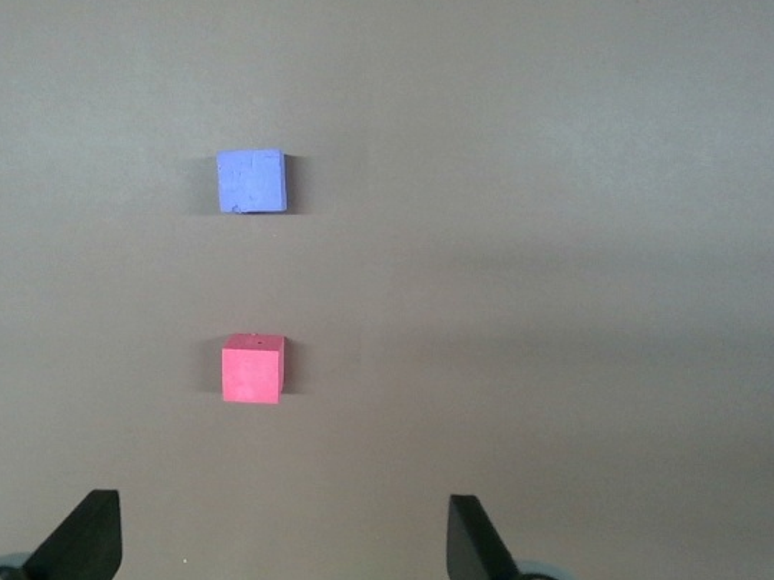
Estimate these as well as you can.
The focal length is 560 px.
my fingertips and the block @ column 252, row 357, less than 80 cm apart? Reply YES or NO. YES
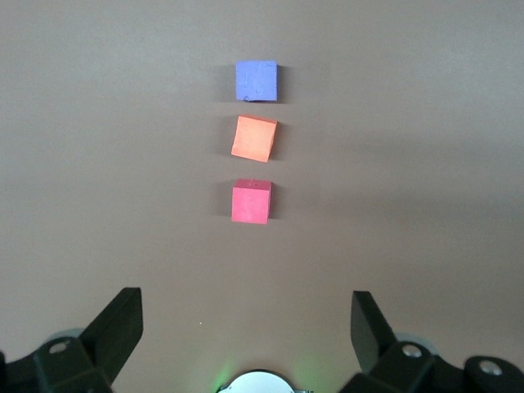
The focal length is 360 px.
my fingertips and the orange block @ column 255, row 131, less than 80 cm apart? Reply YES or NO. YES
